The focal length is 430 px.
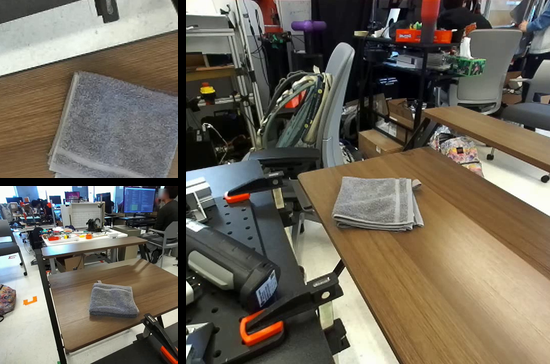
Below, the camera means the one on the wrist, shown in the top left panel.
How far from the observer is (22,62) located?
1.370m

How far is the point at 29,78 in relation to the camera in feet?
2.123

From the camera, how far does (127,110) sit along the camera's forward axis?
2.098 feet

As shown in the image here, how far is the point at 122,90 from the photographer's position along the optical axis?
0.626m

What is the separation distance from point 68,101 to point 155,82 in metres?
0.129

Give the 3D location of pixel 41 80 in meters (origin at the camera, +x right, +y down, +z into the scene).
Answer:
(-0.072, -0.012, 0.650)

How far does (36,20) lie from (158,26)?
365 mm

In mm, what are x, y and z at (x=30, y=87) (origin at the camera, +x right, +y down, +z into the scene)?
(-89, -2, 652)

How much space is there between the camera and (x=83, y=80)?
62.0cm

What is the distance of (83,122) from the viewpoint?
64.9cm

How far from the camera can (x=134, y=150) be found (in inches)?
25.83

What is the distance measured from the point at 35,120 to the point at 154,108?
179 millimetres

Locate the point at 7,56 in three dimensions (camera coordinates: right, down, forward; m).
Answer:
(-0.261, -0.106, 1.363)

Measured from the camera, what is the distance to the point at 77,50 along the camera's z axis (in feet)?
4.470

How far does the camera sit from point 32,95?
25.84 inches

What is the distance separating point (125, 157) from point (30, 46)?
30.31 inches

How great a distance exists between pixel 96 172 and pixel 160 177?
93mm
